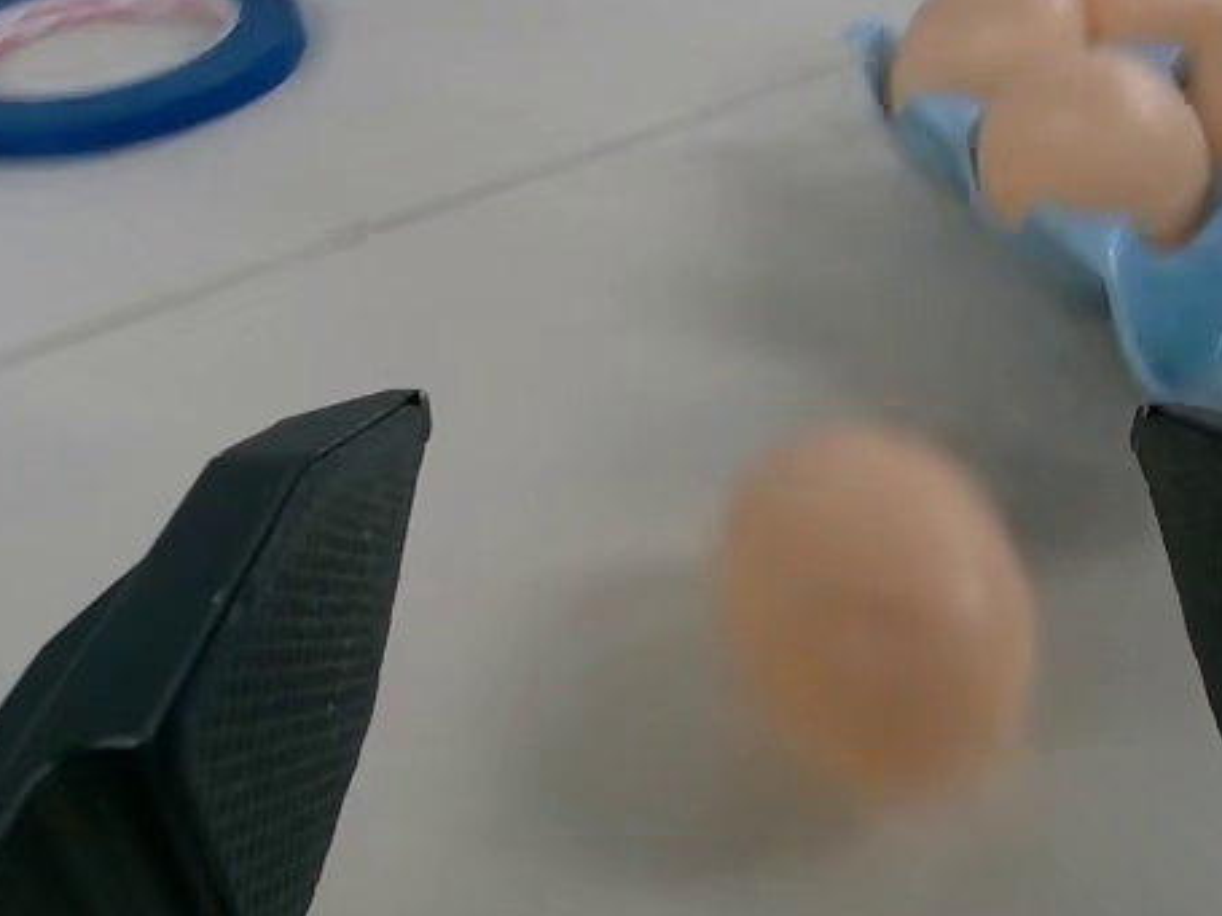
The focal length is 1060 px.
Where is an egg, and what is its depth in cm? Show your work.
Pixel: (876, 600)
Edges: (801, 439), (953, 786)
Size in pixels = √((953 − 801)² + (786 − 439)²) = 379 px
Actual size ≈ 4.3 cm
Distance from the camera = focal length × actual size / size in pixels = 1060 × 4.3 / 379 = 12.0 cm
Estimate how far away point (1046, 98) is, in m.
0.180
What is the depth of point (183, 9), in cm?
33.8
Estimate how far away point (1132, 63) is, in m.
0.184
